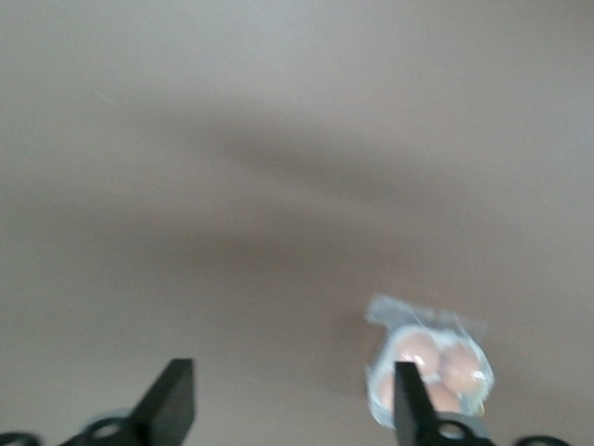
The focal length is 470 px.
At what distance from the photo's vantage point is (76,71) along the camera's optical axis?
38.9 cm

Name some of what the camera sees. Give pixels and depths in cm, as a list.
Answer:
- box (439,356): 44.8 cm

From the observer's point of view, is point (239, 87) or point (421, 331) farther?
point (421, 331)

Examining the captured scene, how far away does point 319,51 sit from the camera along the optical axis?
0.393 meters

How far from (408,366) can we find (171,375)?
74mm

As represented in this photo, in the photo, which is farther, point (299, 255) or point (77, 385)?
point (77, 385)

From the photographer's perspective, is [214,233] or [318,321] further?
[318,321]

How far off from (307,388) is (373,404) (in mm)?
74

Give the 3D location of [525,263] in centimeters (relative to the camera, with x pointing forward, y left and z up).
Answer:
(47.4, -23.8, -4.3)

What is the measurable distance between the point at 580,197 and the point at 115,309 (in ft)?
1.562

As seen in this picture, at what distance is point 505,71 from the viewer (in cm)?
40.7

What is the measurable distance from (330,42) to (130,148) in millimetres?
197

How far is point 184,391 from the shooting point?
0.150 m

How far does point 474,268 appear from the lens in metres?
0.473

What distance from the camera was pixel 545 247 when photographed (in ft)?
1.539

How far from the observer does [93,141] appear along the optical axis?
0.410m

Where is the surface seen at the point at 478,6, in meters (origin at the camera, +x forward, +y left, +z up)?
(0.387, -0.158, 0.188)

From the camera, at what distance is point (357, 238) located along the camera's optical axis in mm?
455
